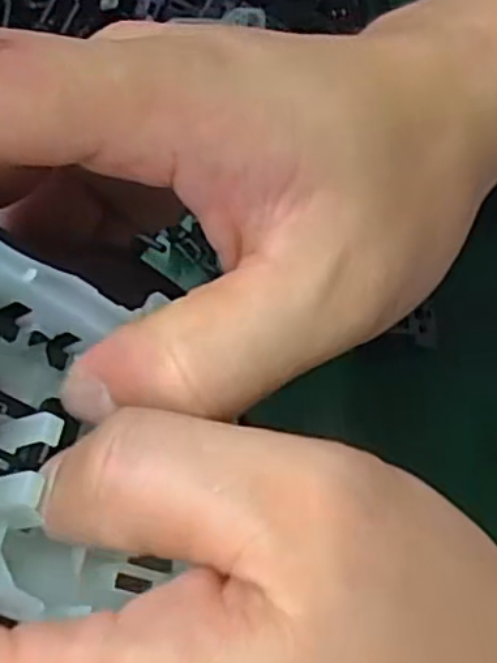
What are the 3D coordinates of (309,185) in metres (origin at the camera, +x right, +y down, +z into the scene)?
(0.012, -0.029, 0.155)

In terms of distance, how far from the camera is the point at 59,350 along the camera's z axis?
169 millimetres

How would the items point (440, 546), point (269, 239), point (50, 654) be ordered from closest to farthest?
point (50, 654)
point (440, 546)
point (269, 239)

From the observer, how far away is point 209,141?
0.147m

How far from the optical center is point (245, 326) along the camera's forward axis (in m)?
0.153

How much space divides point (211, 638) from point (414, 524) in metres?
0.040

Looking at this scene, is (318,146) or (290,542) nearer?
(290,542)

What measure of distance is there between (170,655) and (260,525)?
0.96 inches

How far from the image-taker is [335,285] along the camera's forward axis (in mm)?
158

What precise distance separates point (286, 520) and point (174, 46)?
9.0 cm

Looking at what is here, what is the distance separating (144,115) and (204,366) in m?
0.048

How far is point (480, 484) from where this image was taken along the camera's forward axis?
28.2 centimetres

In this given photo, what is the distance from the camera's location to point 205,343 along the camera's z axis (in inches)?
5.98

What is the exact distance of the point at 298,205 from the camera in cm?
15.7

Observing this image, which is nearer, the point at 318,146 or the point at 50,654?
the point at 50,654

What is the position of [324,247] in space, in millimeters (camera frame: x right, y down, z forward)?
(15, -17, 157)

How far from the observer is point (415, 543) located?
134 millimetres

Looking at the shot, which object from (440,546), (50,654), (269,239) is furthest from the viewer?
(269,239)

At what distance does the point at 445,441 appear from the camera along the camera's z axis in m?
0.287

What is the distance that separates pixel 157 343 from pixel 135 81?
0.050m

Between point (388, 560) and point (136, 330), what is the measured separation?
0.064 m

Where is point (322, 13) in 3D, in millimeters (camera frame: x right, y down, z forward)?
(29, -125, 300)
